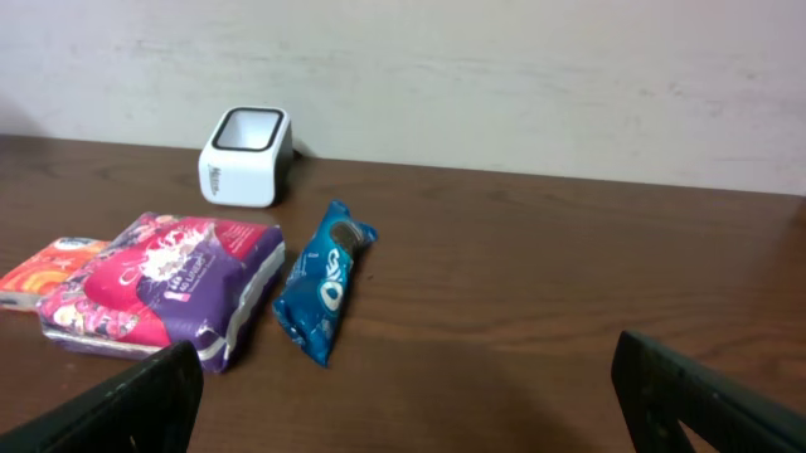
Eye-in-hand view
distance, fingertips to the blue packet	21.7 cm
